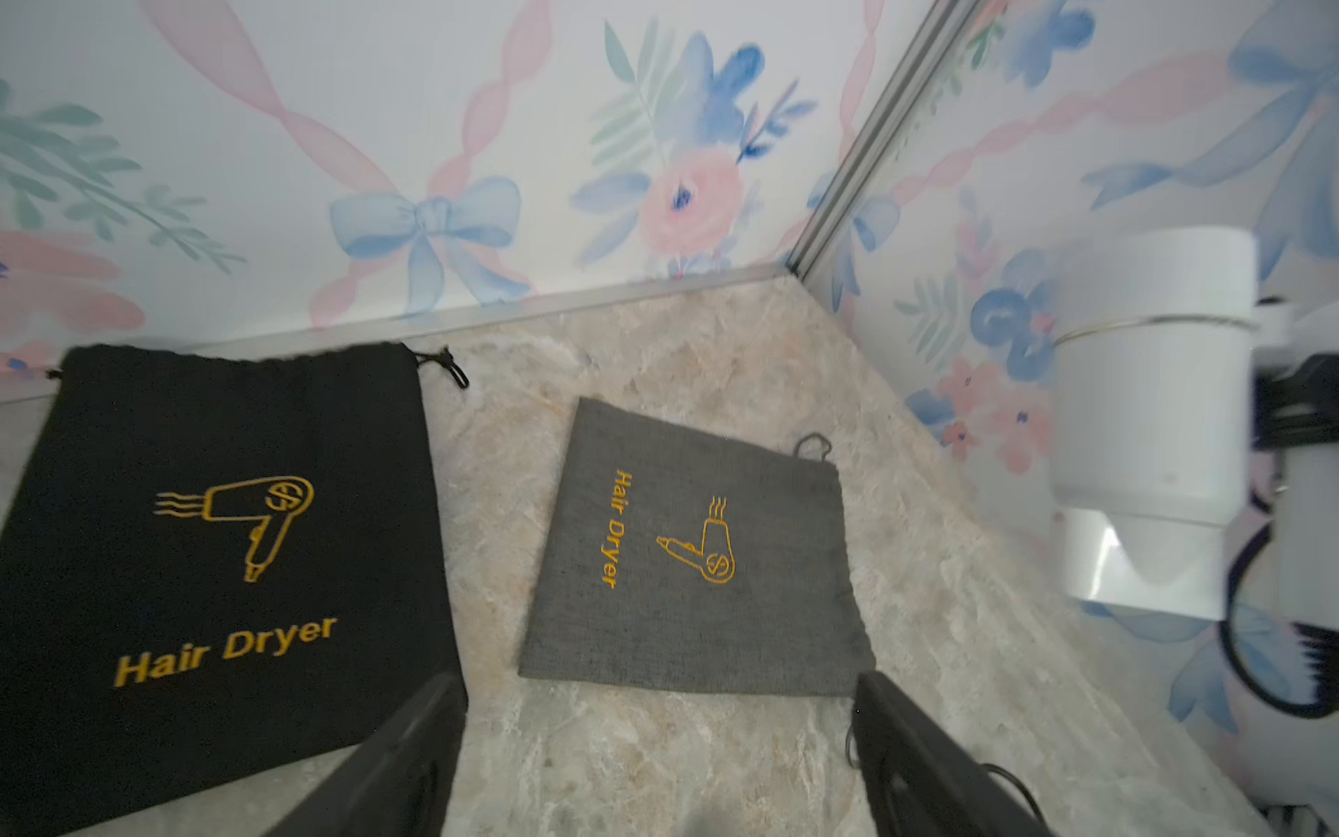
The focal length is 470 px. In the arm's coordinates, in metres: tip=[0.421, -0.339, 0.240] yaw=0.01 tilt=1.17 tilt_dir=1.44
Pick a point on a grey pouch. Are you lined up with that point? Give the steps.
Grey pouch: pixel (694, 573)
Where the gripper would land if lowered vertically: (540, 782)
Error right in the image ~ 0.098 m
Error up in the image ~ 0.124 m
Image right, in the arm's axes = (cos(yaw), sin(yaw)) = (cos(0.01), sin(0.01)) = (1.000, 0.010)
Image up, in the arm's axes = (-sin(yaw), cos(yaw)) = (-0.010, 1.000)
Move = error right * image right + error up * image up = 0.098 * (1.000, 0.010) + 0.124 * (-0.010, 1.000) = (0.097, 0.125) m
Target = tip + move = (0.421, -0.339) + (0.097, 0.125) = (0.518, -0.214) m
Distance to move = sqrt(0.097**2 + 0.125**2) = 0.158 m
Lined up (within 0.02 m)? 0.158 >= 0.02, so no
